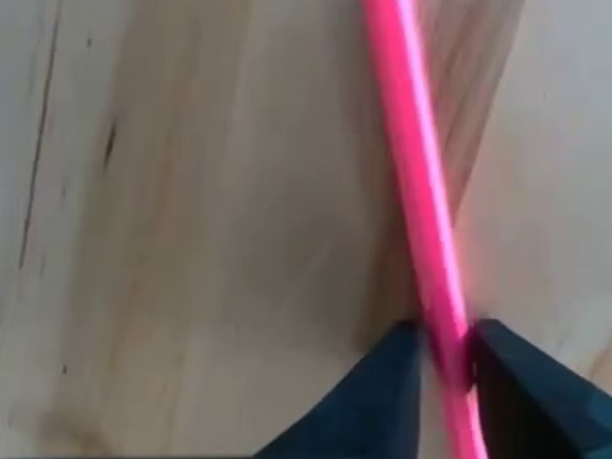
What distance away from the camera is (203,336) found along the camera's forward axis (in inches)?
3.81

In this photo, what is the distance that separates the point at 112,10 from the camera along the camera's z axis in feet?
0.282

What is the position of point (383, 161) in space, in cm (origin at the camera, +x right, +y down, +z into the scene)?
(1.2, -1.0, 8.2)

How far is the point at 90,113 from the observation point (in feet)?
0.299

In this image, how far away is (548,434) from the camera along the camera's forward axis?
0.061 meters

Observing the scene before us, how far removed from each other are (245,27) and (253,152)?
1.7 centimetres

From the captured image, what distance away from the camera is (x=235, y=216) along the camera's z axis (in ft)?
0.290

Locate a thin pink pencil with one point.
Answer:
[417, 233]

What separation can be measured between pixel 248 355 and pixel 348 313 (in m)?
0.019

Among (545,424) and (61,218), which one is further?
(61,218)

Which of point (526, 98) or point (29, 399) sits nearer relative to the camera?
point (526, 98)

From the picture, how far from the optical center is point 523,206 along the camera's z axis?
0.080 meters

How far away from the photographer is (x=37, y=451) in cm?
11.5

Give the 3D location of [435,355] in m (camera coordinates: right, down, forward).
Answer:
(0.022, 0.021, 0.090)

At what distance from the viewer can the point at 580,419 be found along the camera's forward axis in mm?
60

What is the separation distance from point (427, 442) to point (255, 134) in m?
0.061

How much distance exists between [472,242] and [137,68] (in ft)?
0.184

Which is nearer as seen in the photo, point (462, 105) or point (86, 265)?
point (462, 105)
